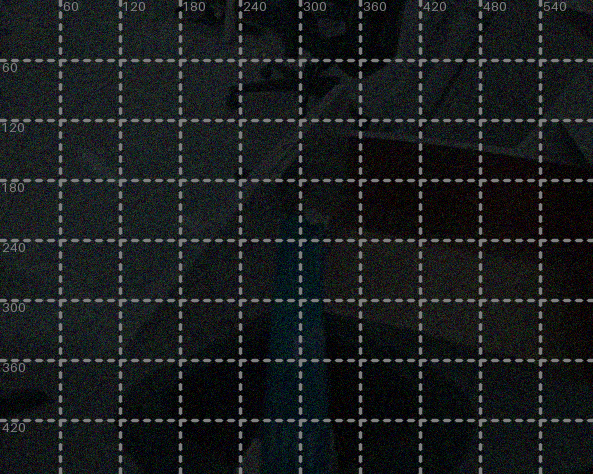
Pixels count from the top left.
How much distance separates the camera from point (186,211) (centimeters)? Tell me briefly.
It's about 76.5 centimeters away.
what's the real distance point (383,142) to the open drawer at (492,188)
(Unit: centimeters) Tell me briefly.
I'd say 12.8 centimeters.
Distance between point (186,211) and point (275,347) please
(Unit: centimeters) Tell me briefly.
Estimated: 74.9 centimeters.
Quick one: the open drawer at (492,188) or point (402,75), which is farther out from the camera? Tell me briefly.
Point (402,75) is the more distant one.
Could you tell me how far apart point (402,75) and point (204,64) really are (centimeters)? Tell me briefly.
They're about 101.4 centimeters apart.
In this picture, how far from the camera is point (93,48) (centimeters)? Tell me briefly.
Point (93,48) sits about 108.1 centimeters away.
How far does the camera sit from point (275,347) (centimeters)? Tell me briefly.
It's about 9.7 centimeters away.
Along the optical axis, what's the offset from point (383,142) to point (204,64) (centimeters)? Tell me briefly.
Roughly 92.5 centimeters.
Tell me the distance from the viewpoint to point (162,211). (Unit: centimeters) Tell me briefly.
Approximately 74.3 centimeters.
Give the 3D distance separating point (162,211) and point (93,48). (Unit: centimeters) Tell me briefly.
I'd say 131.1 centimeters.
